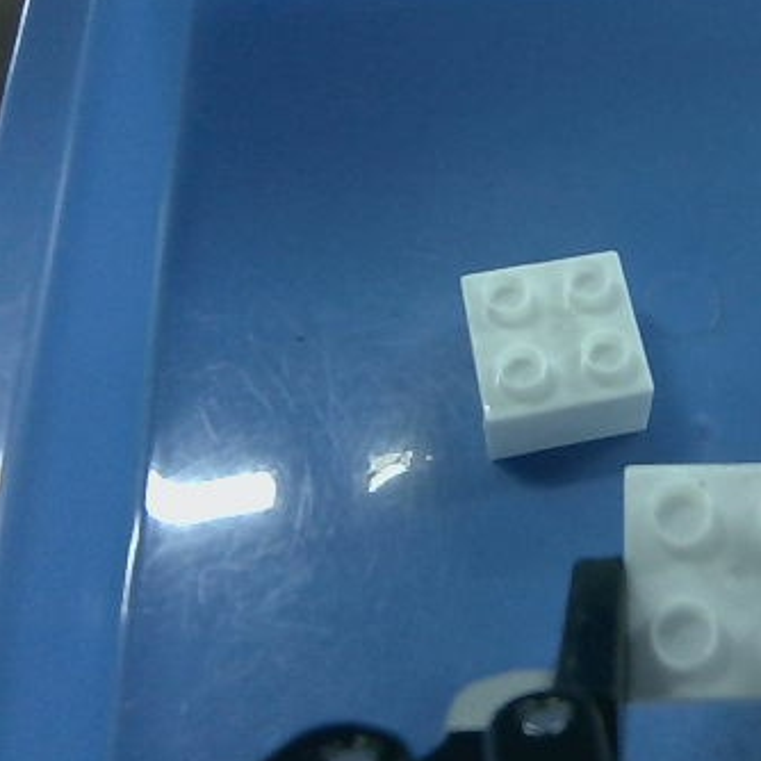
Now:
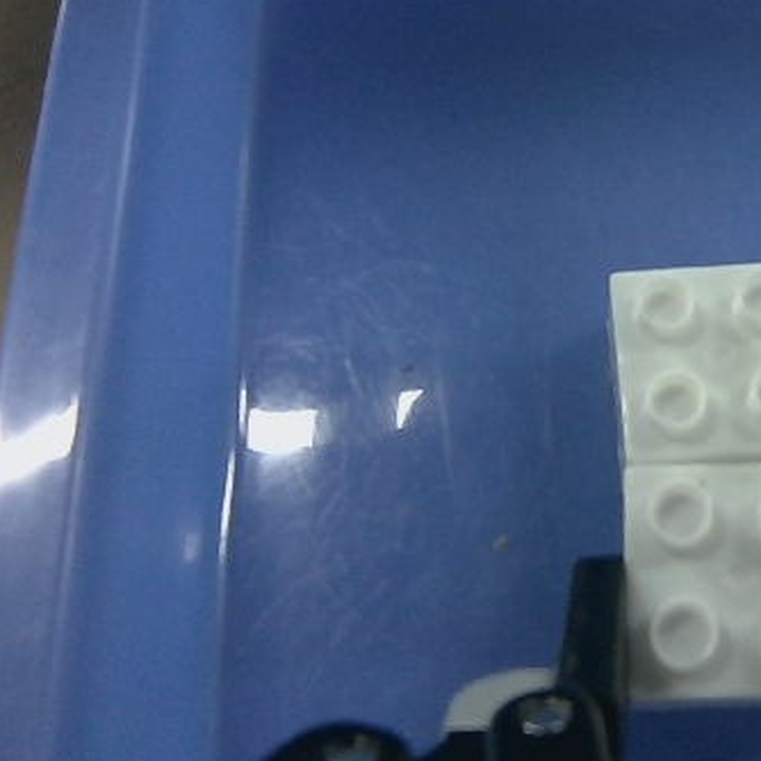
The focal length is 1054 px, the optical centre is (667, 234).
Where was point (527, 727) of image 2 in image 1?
on the gripper
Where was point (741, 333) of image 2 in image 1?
[571, 312]
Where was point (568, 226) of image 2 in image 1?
[442, 226]
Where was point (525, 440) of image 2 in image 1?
[397, 396]
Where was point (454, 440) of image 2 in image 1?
[337, 396]
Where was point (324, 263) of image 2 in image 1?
[234, 255]
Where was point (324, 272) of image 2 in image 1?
[234, 263]
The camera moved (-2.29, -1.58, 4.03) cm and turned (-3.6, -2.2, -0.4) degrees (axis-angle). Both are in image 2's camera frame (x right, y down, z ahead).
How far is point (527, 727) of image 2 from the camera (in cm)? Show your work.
Match in image 1: it moves with the camera, so can't triangulate
Depth by eye: about 11.1 cm
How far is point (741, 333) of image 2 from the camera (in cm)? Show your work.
Match in image 1: (571, 312)
Lens distortion: small
With the camera's turn undone = (571, 312) rotated by (3.6, 2.2, 0.4) degrees = (612, 245)
Disparity in x = 612 - 741 = -129 px
Pixels from centre = 612 - 667 = -55 px
Depth = (focal length * move right - pixels from centre * move ahead) / disparity = (1054 * (-2.29) - (-55) * 4.03) / (-129) = (-2413.66 - (-221.65)) / (-129) = -2192.01 / (-129) = 17.0 cm
